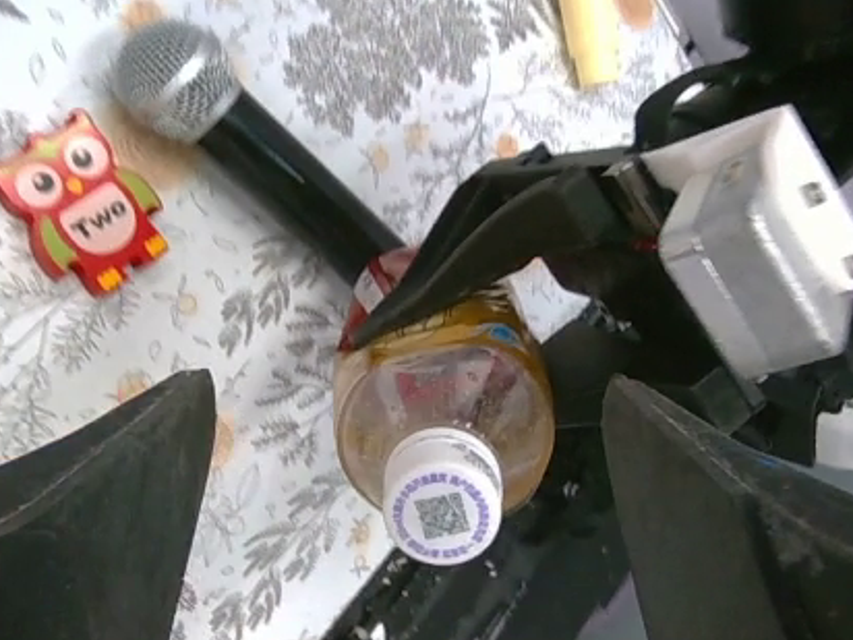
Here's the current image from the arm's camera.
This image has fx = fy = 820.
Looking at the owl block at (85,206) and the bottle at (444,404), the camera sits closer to the bottle.
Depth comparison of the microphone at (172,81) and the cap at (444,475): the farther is the microphone.
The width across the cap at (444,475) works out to 29 mm.
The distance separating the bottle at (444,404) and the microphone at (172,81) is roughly 192 mm.
